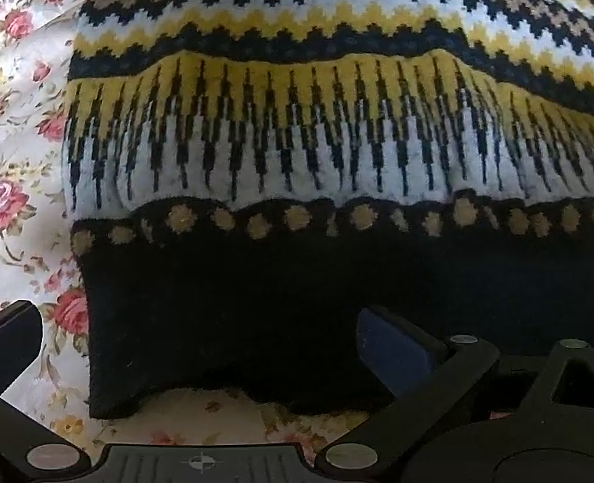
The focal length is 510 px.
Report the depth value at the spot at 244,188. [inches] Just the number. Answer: 7.9
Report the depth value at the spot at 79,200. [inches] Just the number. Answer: 7.8
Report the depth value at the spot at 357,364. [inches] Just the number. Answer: 6.8
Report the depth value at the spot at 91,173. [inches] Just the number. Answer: 8.1
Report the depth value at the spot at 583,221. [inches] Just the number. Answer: 7.9
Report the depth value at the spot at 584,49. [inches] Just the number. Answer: 10.5
